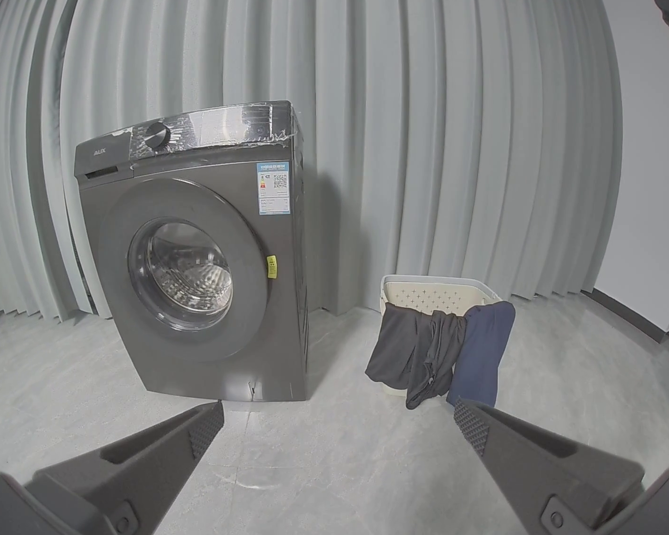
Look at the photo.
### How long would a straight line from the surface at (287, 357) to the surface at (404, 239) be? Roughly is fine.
A string stretched from the surface at (287, 357) to the surface at (404, 239) would measure 82 cm.

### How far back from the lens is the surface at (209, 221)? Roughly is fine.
From where the picture was taken, the surface at (209, 221) is about 48 cm away.

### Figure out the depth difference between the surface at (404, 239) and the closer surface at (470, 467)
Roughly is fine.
The depth gap between the surface at (470, 467) and the farther surface at (404, 239) is 71 cm.

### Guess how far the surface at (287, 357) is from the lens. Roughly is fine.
In this image, the depth of the surface at (287, 357) is roughly 65 cm.

